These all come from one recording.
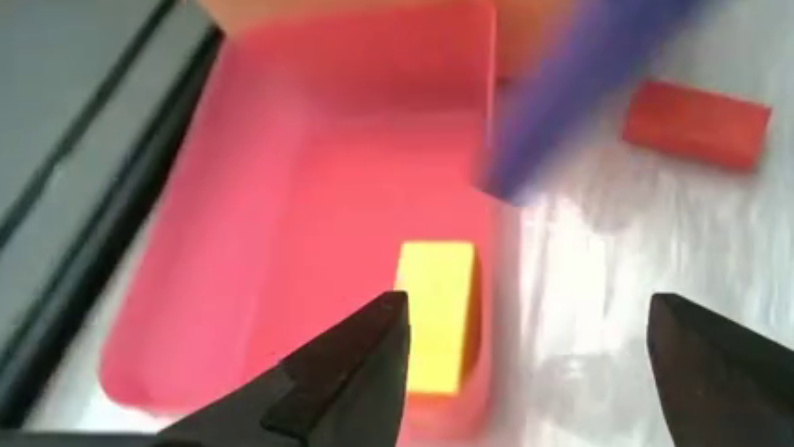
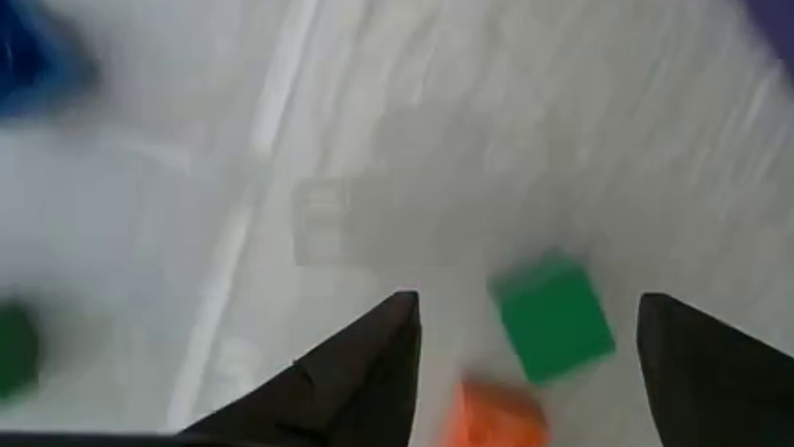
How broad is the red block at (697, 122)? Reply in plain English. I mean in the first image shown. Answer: The red block at (697, 122) is roughly 3.4 cm across.
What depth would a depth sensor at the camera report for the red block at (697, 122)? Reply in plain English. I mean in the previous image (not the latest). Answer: From where the picture was taken, the red block at (697, 122) is about 26.8 cm away.
